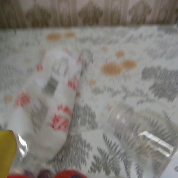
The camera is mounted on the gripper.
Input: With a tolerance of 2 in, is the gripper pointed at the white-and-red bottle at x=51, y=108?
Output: no
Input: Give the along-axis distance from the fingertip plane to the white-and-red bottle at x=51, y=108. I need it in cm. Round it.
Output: Close to 12 cm.
